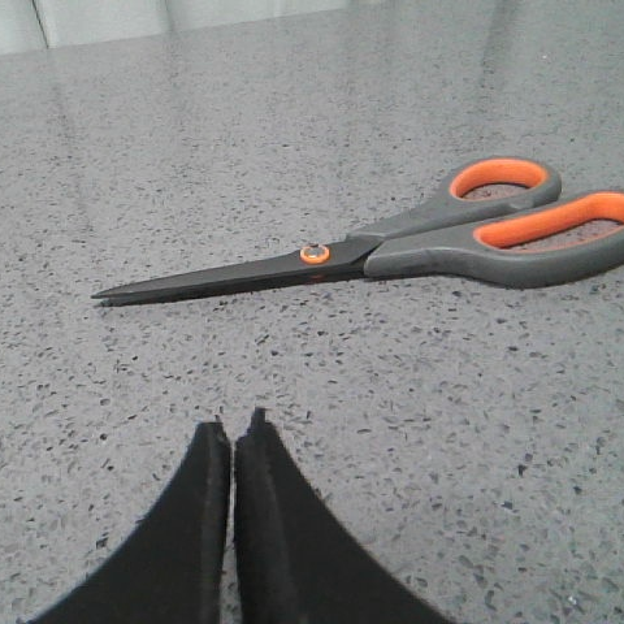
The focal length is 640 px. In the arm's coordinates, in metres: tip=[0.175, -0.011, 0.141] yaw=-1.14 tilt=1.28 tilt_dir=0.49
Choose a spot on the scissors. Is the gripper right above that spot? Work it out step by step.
Scissors: at (376, 255)
Going straight down, the gripper lands at: (261, 584)
Gap right in the picture ≈ 0.046 m
Gap up in the picture ≈ 0.114 m
Picture right, in the arm's axes = (cos(yaw), sin(yaw)) = (cos(-1.14), sin(-1.14)) = (0.418, -0.909)
Picture up, in the arm's axes = (-sin(yaw), cos(yaw)) = (0.909, 0.418)
Move = gap right × picture right + gap up × picture up = 0.046 × (0.418, -0.909) + 0.114 × (0.909, 0.418) = (0.123, 0.006) m
New position = tip + move = (0.175, -0.011) + (0.123, 0.006) = (0.298, -0.005) m
Length of the move = √(0.123² + 0.006²) = 0.123 m
Lined up (within 0.02 m)? 0.123 ≥ 0.02, so no
